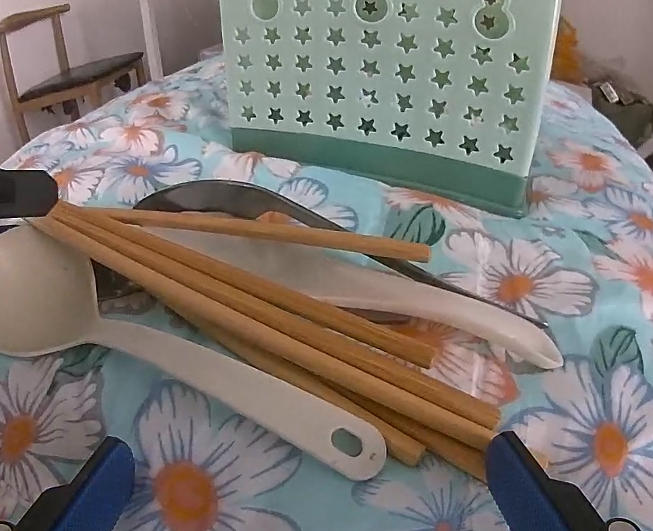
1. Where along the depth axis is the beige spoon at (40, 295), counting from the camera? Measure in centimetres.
14.2 cm
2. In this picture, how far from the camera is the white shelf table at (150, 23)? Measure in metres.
1.103 m
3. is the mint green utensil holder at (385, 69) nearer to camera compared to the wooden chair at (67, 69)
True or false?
true
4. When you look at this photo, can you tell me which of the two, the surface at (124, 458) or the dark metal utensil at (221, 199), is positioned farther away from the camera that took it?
the dark metal utensil at (221, 199)
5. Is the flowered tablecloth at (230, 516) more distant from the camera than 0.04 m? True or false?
true
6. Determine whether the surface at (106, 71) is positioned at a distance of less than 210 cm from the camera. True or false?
true
